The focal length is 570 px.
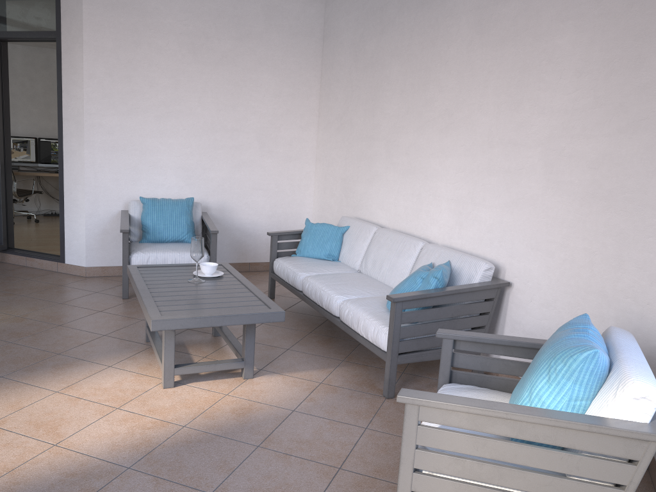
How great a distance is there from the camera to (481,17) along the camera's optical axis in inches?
144

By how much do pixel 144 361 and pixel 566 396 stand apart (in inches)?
100

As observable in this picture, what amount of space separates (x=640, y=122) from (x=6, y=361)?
3663mm

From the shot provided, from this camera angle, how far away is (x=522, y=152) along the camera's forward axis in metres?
3.34

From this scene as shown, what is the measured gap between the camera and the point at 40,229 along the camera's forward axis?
8213 mm

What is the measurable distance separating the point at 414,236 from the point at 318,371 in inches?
55.6

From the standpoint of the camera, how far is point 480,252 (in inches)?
145

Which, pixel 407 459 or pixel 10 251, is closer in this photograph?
pixel 407 459

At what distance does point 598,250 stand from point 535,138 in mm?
760

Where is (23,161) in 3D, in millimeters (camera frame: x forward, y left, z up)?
(9101, 4880, 1349)

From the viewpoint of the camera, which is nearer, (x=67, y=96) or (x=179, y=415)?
(x=179, y=415)

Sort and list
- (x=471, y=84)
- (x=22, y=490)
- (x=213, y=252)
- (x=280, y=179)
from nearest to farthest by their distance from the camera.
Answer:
(x=22, y=490) < (x=471, y=84) < (x=213, y=252) < (x=280, y=179)

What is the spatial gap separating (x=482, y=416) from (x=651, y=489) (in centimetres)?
128

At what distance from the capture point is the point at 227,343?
3.67 meters

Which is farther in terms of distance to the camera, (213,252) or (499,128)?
(213,252)

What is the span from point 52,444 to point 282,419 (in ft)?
3.48

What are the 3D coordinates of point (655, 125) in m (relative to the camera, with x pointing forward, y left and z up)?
(2.58, -1.49, 0.55)

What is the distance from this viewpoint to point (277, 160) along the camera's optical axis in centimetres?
594

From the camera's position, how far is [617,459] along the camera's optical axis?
171cm

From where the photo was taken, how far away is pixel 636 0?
2657 millimetres

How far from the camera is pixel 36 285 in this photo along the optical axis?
16.4 feet

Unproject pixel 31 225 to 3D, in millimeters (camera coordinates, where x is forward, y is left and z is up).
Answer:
(8477, 4431, 301)

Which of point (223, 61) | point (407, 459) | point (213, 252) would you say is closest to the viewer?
point (407, 459)
